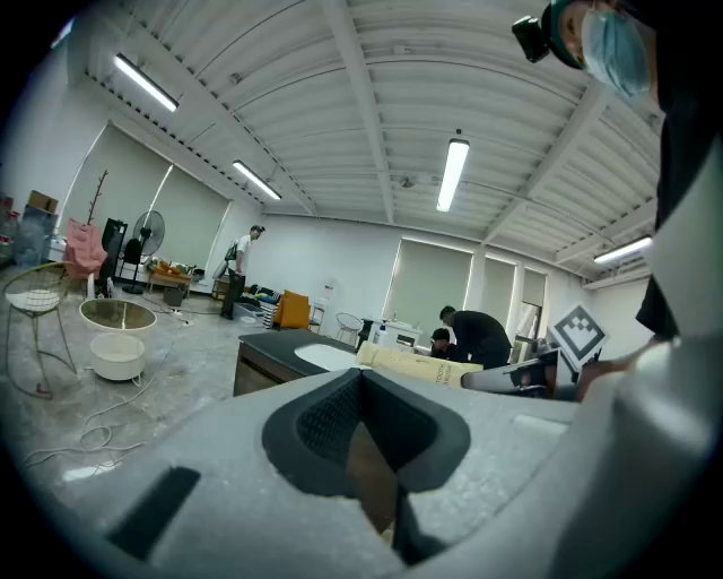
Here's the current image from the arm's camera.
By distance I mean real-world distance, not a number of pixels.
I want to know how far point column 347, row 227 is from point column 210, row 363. about 12.1 ft
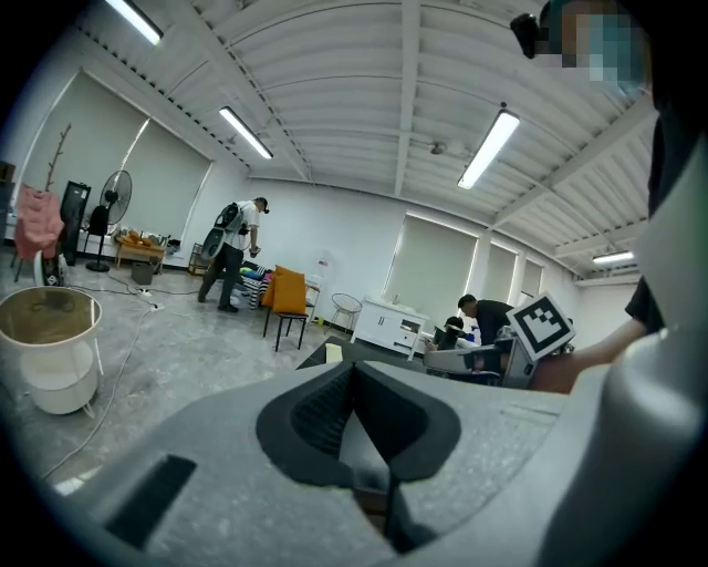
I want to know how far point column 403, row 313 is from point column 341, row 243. about 5.9 ft
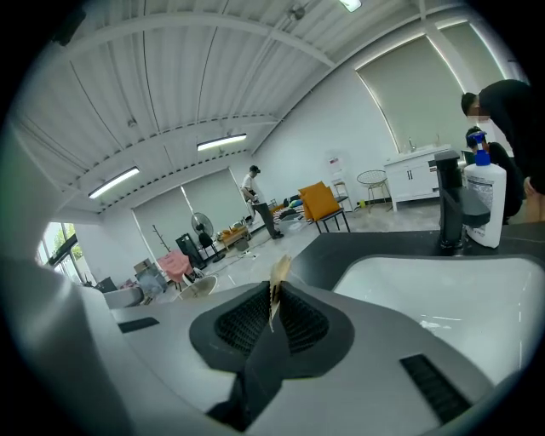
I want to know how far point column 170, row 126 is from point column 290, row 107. about 8.8 ft
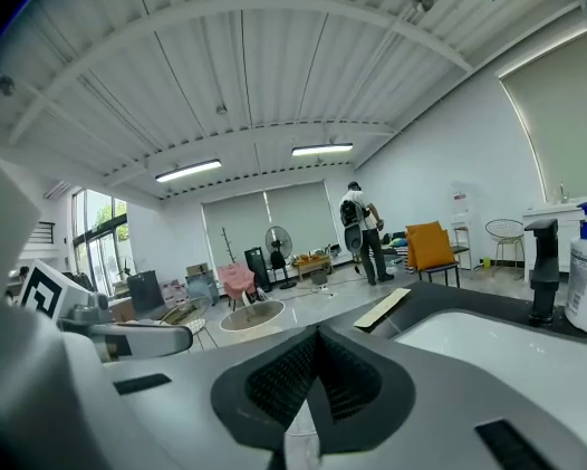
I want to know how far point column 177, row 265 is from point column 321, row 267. about 13.2 ft
